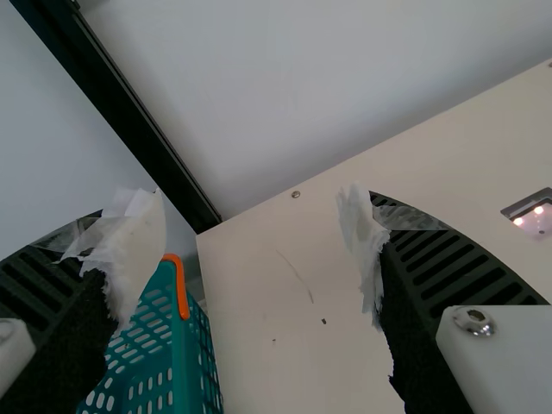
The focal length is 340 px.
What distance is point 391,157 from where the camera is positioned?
50.0 centimetres

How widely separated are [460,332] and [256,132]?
0.477m

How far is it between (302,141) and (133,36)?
27.7 cm

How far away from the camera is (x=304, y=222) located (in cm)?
47.3

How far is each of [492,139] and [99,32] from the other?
52.4cm

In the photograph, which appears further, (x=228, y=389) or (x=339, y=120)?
(x=339, y=120)

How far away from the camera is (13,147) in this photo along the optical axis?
440mm

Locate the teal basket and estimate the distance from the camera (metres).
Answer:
(173, 371), 0.305 metres

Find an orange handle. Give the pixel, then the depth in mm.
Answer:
(178, 285), 379 mm

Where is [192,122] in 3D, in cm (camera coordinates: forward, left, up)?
(48.7, 12.1, 11.5)

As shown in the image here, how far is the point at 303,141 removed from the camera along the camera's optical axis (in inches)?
21.53

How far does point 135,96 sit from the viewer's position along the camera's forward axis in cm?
43.4

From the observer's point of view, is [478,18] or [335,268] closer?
[335,268]

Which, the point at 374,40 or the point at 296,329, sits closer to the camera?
the point at 296,329

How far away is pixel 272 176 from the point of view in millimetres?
569

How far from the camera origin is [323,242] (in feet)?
1.434

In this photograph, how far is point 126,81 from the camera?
42.6 cm

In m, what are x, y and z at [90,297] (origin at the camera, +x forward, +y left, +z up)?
(0.085, 0.048, -0.025)

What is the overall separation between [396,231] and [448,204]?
0.362 metres
